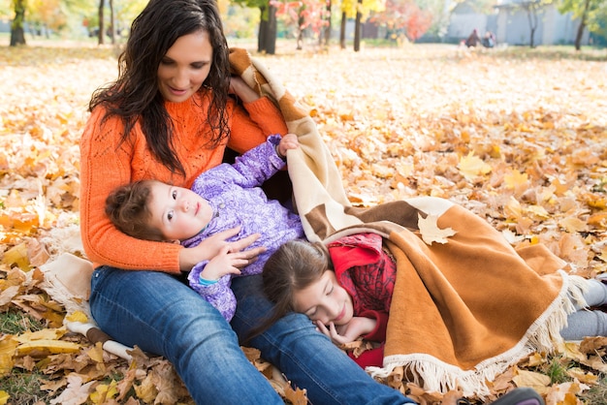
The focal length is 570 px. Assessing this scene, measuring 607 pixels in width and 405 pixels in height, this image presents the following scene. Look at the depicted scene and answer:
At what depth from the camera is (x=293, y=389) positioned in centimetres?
206

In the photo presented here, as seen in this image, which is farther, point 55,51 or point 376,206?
point 55,51

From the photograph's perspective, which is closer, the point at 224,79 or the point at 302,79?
the point at 224,79

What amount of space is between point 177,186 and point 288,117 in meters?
0.68

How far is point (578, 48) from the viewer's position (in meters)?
24.4

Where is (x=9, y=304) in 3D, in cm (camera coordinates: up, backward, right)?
(-49, -270, -140)

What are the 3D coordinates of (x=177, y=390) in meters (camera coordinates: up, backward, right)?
(-0.71, -2.14, -0.47)

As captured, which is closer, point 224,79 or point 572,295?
point 572,295

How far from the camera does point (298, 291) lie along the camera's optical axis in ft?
7.42

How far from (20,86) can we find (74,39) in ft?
111

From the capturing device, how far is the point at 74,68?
549 inches

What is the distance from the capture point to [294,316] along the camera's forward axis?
7.36 feet

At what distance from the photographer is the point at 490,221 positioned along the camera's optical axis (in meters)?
3.63

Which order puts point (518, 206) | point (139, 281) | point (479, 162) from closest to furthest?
point (139, 281) → point (518, 206) → point (479, 162)

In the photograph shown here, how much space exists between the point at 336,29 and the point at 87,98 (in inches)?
1940

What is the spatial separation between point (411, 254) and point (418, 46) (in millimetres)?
33357

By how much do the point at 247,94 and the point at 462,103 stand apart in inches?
231

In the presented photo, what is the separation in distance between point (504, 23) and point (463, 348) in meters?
51.3

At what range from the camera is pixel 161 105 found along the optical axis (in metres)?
2.56

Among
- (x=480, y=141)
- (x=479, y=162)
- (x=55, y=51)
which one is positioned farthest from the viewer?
(x=55, y=51)

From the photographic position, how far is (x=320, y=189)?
277 centimetres

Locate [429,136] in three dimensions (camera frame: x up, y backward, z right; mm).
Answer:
(685, -5875, 1296)

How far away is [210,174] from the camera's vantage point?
8.82 feet
